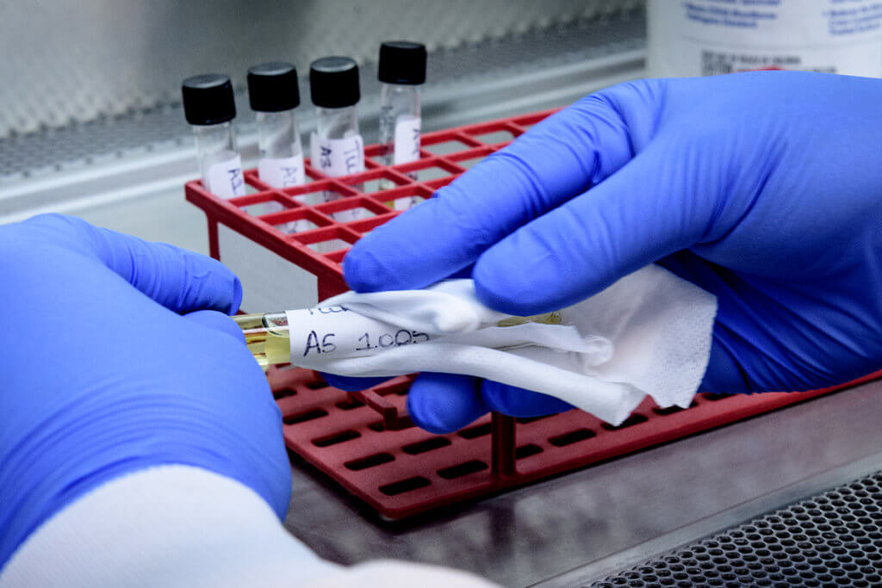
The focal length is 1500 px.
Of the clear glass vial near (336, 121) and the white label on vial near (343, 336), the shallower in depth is the white label on vial.
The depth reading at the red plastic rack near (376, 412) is 50.0 centimeters.
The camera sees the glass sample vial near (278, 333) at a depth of 43.1 centimeters.
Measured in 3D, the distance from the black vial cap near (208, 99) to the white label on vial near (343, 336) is 12.4 centimeters.
